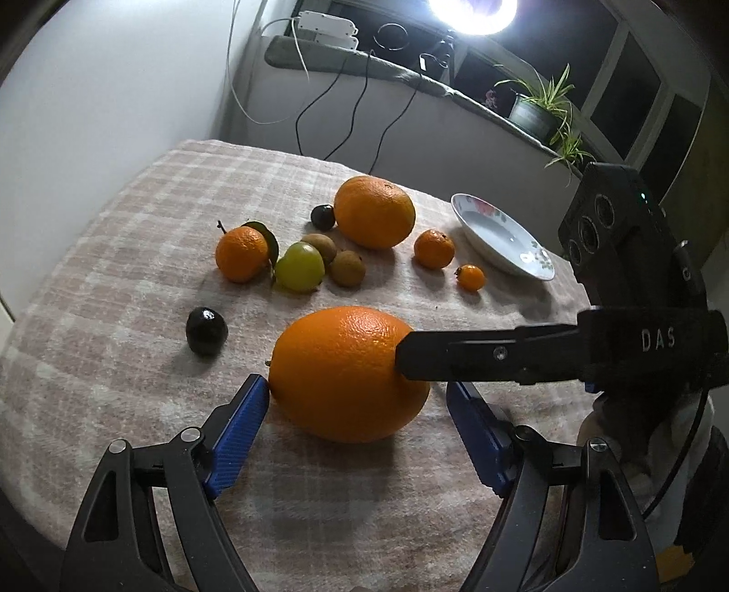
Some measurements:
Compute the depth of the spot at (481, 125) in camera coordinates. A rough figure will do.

The camera is 55 cm from the spot at (481, 125).

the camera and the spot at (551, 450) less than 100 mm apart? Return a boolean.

true

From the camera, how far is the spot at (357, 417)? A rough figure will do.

10 cm.

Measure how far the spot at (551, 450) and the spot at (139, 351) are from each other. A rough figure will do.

Around 19 cm.

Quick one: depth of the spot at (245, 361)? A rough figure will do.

The depth is 14 cm.

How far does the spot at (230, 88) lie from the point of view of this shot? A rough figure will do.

I'd estimate 42 cm.

